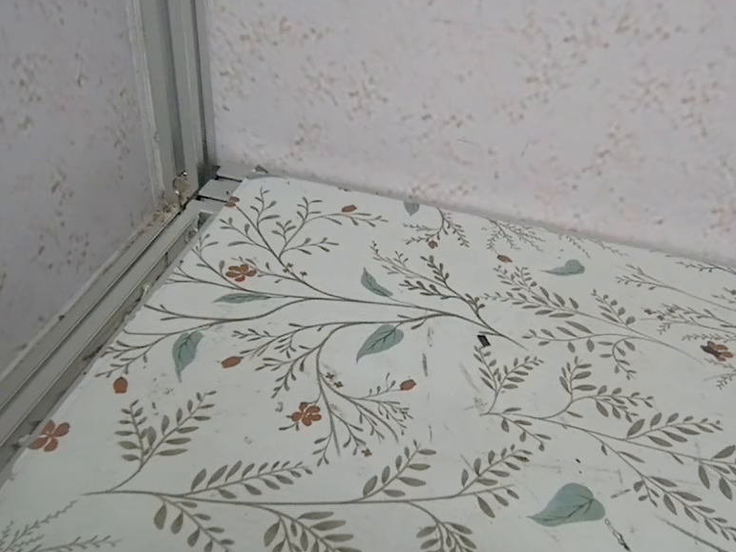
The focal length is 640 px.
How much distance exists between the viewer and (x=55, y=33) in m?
0.365

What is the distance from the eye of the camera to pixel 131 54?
43.6cm

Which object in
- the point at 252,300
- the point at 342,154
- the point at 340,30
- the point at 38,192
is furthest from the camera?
the point at 342,154

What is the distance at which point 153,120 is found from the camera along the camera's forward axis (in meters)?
0.467

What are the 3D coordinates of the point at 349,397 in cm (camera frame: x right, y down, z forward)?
(-0.9, 5.4, 29.3)

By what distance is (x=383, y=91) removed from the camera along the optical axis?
0.450 metres

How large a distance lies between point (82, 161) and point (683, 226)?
391 millimetres

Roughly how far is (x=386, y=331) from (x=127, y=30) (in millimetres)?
254

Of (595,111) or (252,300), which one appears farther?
(595,111)

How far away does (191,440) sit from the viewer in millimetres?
266

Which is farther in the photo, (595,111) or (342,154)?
(342,154)

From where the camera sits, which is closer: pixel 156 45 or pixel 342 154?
pixel 156 45

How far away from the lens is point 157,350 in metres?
0.307

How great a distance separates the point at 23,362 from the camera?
361mm

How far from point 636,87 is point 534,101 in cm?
6.2

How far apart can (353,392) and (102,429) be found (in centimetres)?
10.9

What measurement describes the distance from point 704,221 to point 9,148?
42.2 centimetres

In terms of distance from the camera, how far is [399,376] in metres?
0.306

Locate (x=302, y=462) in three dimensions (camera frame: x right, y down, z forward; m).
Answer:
(-0.028, 0.074, 0.262)

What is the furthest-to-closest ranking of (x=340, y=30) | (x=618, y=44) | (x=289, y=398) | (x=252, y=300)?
(x=340, y=30) > (x=618, y=44) > (x=252, y=300) > (x=289, y=398)

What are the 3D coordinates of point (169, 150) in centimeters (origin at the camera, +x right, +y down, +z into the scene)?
(-14.4, -8.2, 48.0)

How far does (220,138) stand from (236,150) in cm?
1.3

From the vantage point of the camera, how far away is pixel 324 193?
17.30 inches
